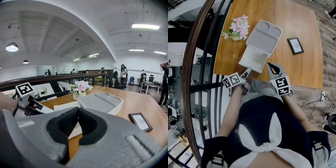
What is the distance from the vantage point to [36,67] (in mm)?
3650

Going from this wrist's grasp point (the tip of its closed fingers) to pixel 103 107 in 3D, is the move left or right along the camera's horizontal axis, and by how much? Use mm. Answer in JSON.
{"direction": "right", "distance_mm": 127}

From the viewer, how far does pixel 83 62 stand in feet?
18.933

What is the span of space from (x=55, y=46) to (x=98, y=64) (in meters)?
4.658

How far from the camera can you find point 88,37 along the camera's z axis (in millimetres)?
2628

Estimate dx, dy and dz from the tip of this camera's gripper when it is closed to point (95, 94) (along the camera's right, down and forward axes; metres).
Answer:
(0.110, 0.034, 0.276)

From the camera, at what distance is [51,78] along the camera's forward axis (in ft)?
1.589

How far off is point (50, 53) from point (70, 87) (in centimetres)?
611.0

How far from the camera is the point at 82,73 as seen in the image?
89.9 cm

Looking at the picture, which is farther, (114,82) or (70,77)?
(114,82)

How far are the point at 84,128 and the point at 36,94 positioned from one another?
5.467 metres

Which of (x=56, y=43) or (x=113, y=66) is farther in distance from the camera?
(x=113, y=66)

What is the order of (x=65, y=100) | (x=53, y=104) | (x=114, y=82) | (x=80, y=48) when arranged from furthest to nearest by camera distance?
(x=80, y=48), (x=114, y=82), (x=65, y=100), (x=53, y=104)

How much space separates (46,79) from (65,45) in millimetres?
4377

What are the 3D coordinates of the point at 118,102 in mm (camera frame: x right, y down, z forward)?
(215, 114, 275)

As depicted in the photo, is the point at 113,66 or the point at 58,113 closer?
the point at 58,113

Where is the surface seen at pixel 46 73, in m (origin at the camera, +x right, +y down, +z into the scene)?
(-4.063, -1.209, 4.421)

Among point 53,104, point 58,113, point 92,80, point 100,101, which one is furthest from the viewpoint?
point 92,80

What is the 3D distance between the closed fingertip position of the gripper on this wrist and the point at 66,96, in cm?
45.2

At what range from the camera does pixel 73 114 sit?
8.1cm

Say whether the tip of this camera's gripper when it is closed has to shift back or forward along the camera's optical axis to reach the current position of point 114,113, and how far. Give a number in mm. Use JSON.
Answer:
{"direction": "forward", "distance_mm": 136}

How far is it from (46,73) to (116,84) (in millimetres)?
6094

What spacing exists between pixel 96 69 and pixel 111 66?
1.623 metres

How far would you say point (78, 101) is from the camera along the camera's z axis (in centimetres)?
30.5

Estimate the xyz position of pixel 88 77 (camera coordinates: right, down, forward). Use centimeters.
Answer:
(10.3, -14.4, 105.9)

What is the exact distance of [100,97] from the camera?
13.60 inches

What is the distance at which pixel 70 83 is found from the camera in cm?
425.3
